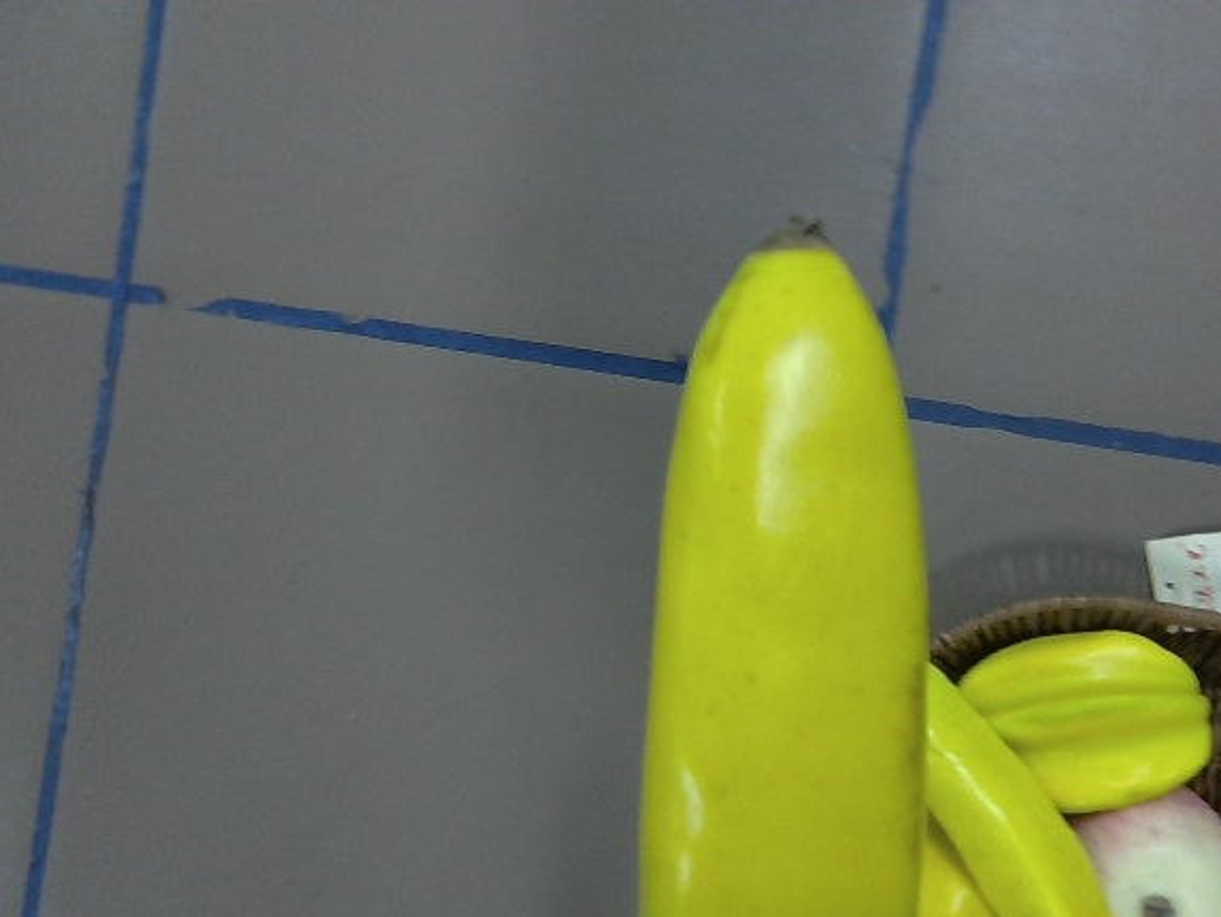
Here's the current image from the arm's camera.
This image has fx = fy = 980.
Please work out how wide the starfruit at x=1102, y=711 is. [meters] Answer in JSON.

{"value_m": 0.072}

